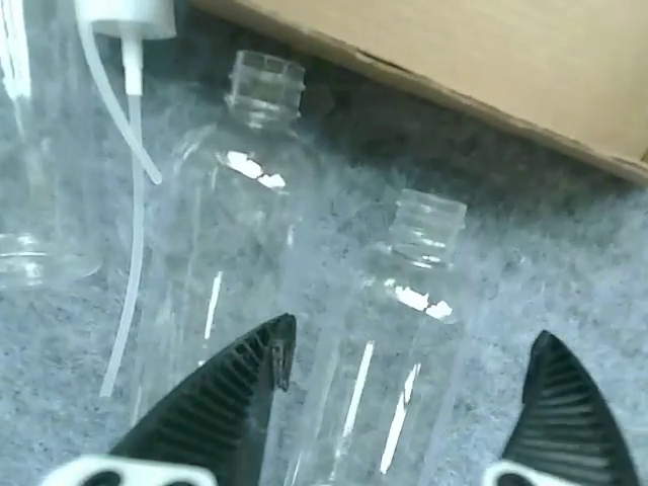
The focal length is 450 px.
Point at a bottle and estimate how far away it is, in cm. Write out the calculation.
Location: (386, 372)
Endpoints: (330, 333), (459, 365)
Apparent size = sqrt((459 - 330)^2 + (365 - 333)^2) = 133 px
True size ≈ 4.4 cm
Depth = focal length * true size / apparent size = 450 * 4.4 / 133 = 14.9 cm
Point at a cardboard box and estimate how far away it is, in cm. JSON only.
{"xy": [552, 71], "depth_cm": 13.1}
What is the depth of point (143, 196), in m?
0.143
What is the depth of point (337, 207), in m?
0.142
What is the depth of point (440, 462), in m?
0.159
